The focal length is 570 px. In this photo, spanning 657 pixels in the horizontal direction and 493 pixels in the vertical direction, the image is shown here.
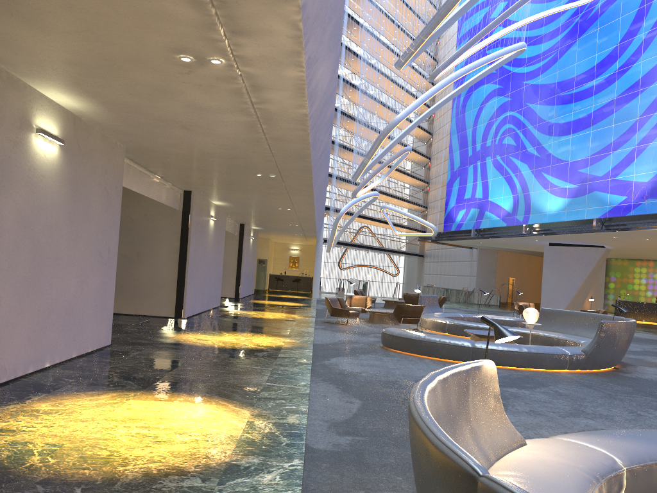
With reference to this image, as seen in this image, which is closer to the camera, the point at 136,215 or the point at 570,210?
the point at 136,215

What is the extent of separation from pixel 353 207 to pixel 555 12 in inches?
1001

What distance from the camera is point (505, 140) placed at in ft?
114

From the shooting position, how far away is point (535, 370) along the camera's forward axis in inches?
408

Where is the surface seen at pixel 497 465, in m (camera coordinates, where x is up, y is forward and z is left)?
(-1.25, 3.55, -1.05)

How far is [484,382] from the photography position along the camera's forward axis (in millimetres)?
3910

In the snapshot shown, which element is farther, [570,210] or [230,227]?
[570,210]

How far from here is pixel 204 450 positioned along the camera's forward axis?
468 cm

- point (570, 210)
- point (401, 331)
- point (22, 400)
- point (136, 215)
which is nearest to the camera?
point (22, 400)

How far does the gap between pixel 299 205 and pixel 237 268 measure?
978cm

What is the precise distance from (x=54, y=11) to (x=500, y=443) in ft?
15.4

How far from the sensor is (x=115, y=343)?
33.3ft

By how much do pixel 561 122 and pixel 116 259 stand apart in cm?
2697

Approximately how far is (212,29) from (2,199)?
3.26 metres

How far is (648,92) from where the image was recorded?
82.0 ft

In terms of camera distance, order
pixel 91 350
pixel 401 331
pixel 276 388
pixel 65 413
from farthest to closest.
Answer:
pixel 401 331 > pixel 91 350 > pixel 276 388 > pixel 65 413

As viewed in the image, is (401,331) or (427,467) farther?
(401,331)

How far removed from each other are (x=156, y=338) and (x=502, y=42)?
107 feet

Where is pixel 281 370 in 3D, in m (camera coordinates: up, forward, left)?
(-1.58, 8.64, 0.71)

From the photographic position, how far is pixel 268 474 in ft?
13.9

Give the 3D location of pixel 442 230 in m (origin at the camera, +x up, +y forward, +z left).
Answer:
(3.39, 54.87, -10.99)

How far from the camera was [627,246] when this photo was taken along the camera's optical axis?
30.7m

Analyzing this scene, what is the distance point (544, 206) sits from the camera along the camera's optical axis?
31.0 meters
